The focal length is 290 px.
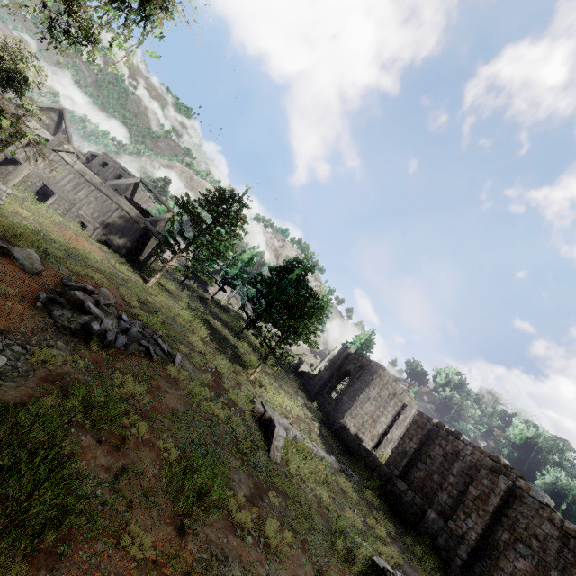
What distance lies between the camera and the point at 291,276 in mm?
27609

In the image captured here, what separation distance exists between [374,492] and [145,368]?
15324 millimetres

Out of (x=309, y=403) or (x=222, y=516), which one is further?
(x=309, y=403)

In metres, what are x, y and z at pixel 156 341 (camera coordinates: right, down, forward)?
(-6.18, 2.51, 13.50)

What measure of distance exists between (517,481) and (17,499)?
19067 millimetres

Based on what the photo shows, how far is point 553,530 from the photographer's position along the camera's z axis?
39.8ft

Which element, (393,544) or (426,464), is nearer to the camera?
(393,544)

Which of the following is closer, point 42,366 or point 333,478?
point 42,366

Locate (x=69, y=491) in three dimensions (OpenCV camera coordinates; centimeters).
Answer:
(-427, 398, 563)

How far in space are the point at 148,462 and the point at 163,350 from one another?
650 cm

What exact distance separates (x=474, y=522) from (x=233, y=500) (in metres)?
12.7

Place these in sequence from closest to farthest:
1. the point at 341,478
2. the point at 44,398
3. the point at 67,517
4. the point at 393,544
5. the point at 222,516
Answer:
the point at 67,517
the point at 44,398
the point at 222,516
the point at 393,544
the point at 341,478

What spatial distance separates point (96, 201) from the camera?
2503 cm

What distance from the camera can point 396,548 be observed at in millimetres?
12586

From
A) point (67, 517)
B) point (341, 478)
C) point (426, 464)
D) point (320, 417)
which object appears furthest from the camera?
point (320, 417)

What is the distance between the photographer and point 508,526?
13.2 m

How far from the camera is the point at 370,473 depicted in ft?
58.8

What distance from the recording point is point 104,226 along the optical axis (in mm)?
25125

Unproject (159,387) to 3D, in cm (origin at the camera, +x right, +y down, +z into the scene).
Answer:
(-486, 377, 1092)

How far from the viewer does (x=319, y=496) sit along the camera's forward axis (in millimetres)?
12445

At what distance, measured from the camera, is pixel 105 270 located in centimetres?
1694

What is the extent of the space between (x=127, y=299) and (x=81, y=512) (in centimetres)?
1220

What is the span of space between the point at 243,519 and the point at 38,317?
8.90 m
